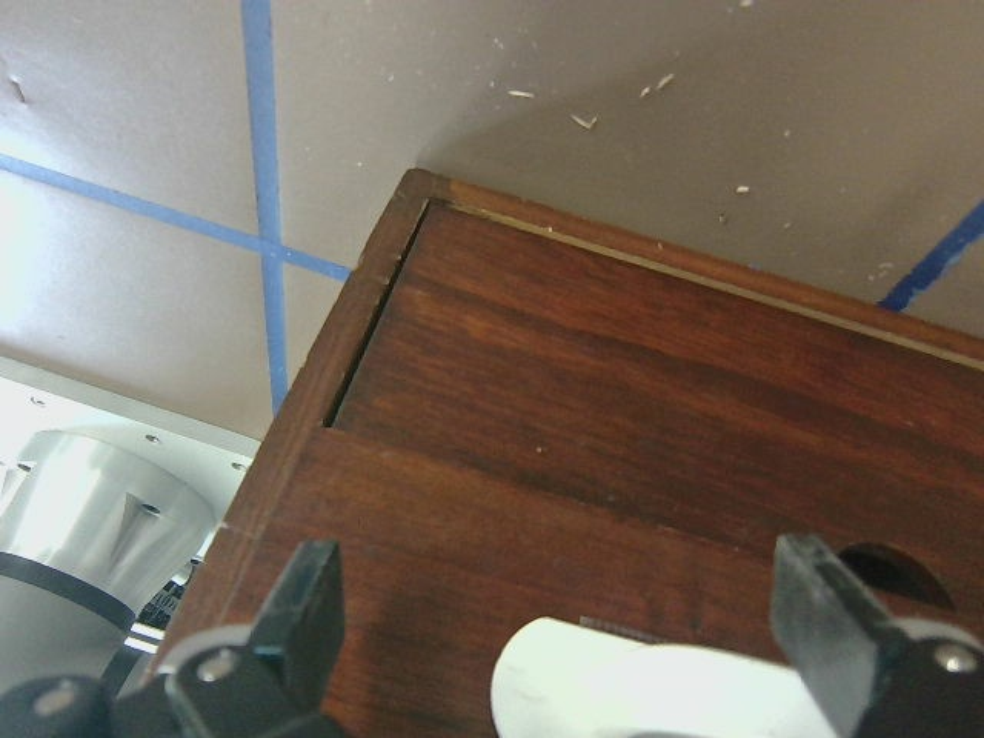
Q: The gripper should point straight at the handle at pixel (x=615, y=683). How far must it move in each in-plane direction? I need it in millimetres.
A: 15 right, then 39 down
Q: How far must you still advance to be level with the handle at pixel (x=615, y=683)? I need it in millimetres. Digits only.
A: 6
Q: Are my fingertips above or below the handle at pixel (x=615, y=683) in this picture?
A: above
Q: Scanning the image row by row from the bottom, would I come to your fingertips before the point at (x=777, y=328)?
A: yes
